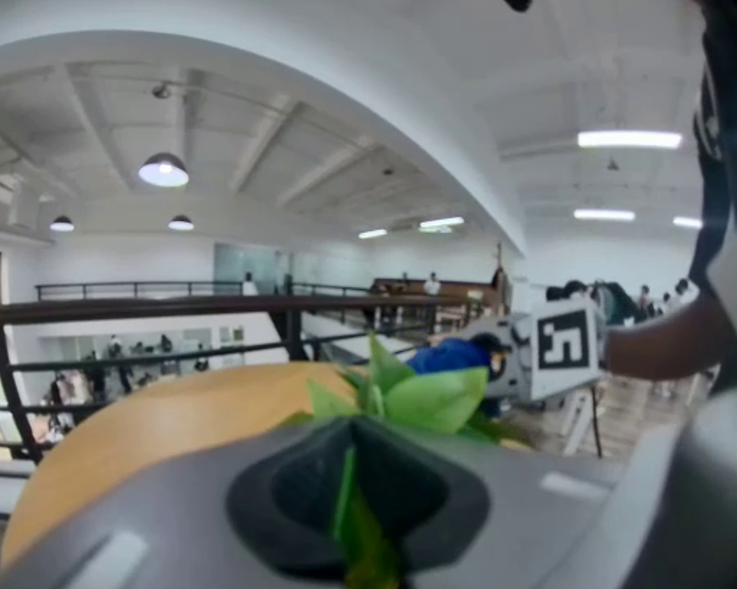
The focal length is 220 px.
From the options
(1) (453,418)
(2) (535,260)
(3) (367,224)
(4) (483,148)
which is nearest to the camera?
(1) (453,418)

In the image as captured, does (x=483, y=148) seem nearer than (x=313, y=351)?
Yes

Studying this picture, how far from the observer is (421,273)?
19.369 ft

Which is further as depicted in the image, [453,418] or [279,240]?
[279,240]

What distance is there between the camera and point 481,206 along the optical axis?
7.768 feet

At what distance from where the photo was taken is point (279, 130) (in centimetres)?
290.2

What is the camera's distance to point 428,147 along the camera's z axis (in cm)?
152.9

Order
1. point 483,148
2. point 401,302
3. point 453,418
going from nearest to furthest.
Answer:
point 453,418 → point 401,302 → point 483,148

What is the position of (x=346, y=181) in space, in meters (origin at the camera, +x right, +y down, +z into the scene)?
(-0.431, -2.449, 4.417)

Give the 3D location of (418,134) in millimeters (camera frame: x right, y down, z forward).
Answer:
(394, -1204, 1434)

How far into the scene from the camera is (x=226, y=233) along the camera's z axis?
15.784 feet

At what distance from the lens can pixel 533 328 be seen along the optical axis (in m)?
0.185

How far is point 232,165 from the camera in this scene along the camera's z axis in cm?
373.6

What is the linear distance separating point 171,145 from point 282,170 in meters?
2.213

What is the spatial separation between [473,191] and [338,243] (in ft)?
16.216

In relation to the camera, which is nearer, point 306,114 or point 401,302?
point 401,302

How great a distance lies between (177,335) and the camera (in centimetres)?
393.9

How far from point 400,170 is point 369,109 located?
10.299 feet

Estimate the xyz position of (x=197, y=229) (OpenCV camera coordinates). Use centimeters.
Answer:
(-415.1, -169.6, 432.5)

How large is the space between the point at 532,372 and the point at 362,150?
158.95 inches

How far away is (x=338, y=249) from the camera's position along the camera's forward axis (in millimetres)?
6583

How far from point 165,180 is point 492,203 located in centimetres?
382.2

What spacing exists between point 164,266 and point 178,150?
2760 mm
